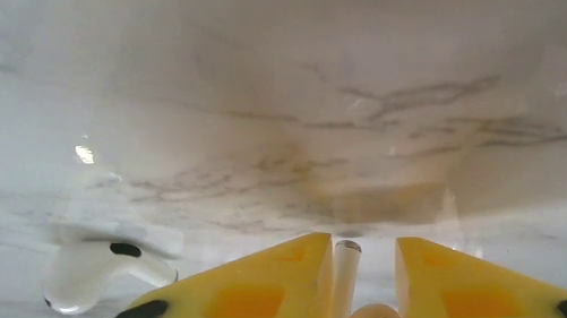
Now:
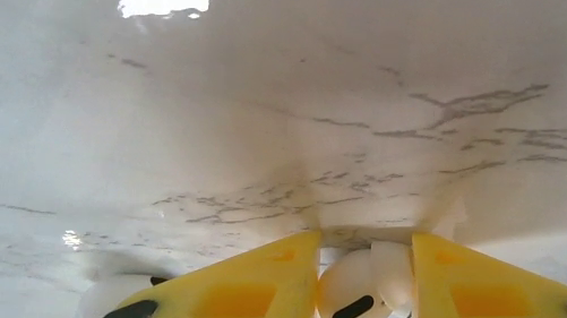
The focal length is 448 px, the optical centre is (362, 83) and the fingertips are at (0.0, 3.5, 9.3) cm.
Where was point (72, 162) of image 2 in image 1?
out of view
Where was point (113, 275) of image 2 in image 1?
[78, 240]
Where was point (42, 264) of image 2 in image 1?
[3, 233]
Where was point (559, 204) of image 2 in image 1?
[525, 182]
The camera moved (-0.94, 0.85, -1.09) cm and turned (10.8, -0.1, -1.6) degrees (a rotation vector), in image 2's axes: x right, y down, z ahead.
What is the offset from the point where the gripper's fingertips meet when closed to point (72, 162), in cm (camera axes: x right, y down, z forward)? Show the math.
In image 1: out of view, so can't triangulate
Depth ~ 7.5 cm
Right of the camera = (x - centre x) * depth / focal length = (72 - 362) * 7.5 / 448 = -4.9 cm
Down from the camera = (y - centre y) * depth / focal length = (162 - 83) * 7.5 / 448 = 1.3 cm
From the fingertips = (right, down, depth) - fingertips = (-4.9, 1.3, 7.5) - (0.0, 3.5, 9.3) = (-4.9, -2.2, -1.8) cm
Between the fingers? no
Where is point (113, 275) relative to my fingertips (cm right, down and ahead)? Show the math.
In image 1: (78, 240)
Lens distortion: small
Corrected for the turn = (78, 240) rotated by (-10.8, 0.1, 1.6) degrees = (48, 333)
Parallax in x = 48 - 113 = -65 px
Pixels from centre = 48 - 362 = -314 px
Depth = (focal length * move right - pixels from centre * move ahead) / parallax = (448 * (-0.94) - (-314) * (-1.09)) / (-65) = (-421.12 - 342.26) / (-65) = -763.38 / (-65) = 11.7 cm
Right of the camera = (x - centre x) * depth / focal length = (113 - 362) * 11.7 / 448 = -6.5 cm
Down from the camera = (y - centre y) * depth / focal length = (275 - 83) * 11.7 / 448 = 5.0 cm
From the fingertips = (right, down, depth) - fingertips = (-6.5, 5.0, 11.7) - (0.0, 3.5, 9.3) = (-6.5, 1.5, 2.4) cm
Between the fingers? no
